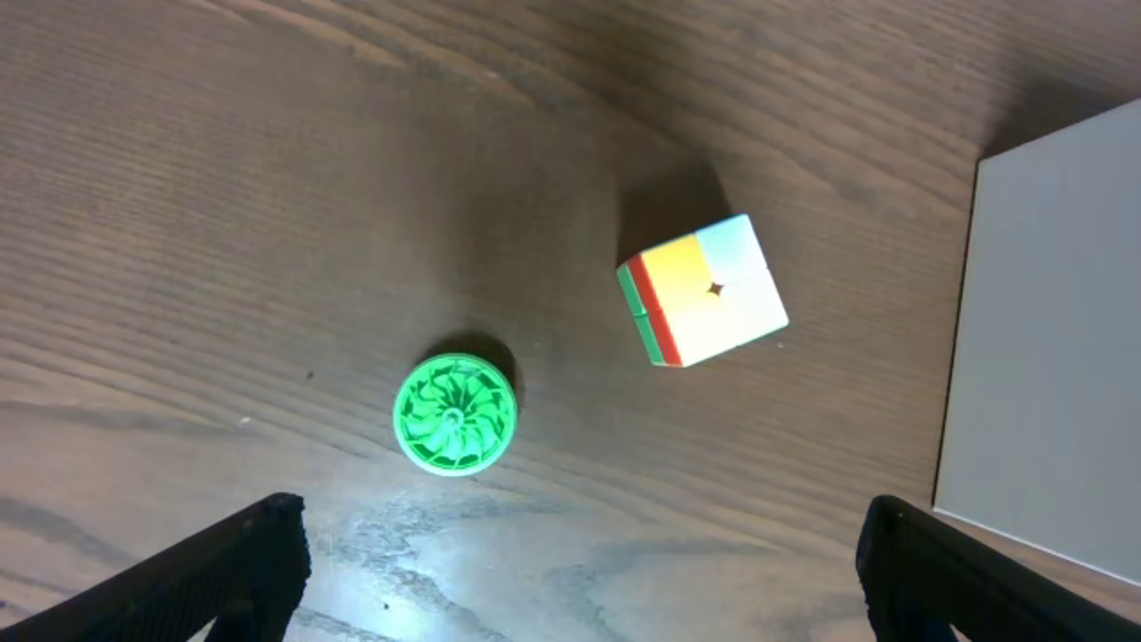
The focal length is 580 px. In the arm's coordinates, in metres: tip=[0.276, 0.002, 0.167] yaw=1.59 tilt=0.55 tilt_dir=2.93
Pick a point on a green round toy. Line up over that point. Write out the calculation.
Green round toy: at (453, 411)
Where the gripper would land: (518, 423)
Offset right in the image: about -0.028 m
Offset up in the image: about 0.008 m
Image right, in the arm's axes = (cos(yaw), sin(yaw)) = (cos(1.59), sin(1.59)) = (-0.019, 1.000)
Image up, in the arm's axes = (-sin(yaw), cos(yaw)) = (-1.000, -0.019)
Move = offset right * image right + offset up * image up = -0.028 * (-0.019, 1.000) + 0.008 * (-1.000, -0.019) = (-0.007, -0.028) m
Target = tip + move = (0.276, 0.002) + (-0.007, -0.028) = (0.269, -0.026) m
Distance to move = sqrt((-0.007)^2 + (-0.028)^2) = 0.029 m
Lined up already (within 0.02 m)? 0.029 >= 0.02, so no
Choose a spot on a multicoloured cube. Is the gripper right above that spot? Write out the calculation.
Multicoloured cube: at (699, 288)
Where the gripper would land: (518, 423)
Offset right in the image: about 0.069 m
Offset up in the image: about 0.058 m
Image right, in the arm's axes = (cos(yaw), sin(yaw)) = (cos(1.59), sin(1.59)) = (-0.019, 1.000)
Image up, in the arm's axes = (-sin(yaw), cos(yaw)) = (-1.000, -0.019)
Move = offset right * image right + offset up * image up = 0.069 * (-0.019, 1.000) + 0.058 * (-1.000, -0.019) = (-0.059, 0.068) m
Target = tip + move = (0.276, 0.002) + (-0.059, 0.068) = (0.217, 0.070) m
Distance to move = sqrt((-0.059)^2 + 0.068^2) = 0.090 m
Lined up (within 0.02 m)? 0.090 >= 0.02, so no
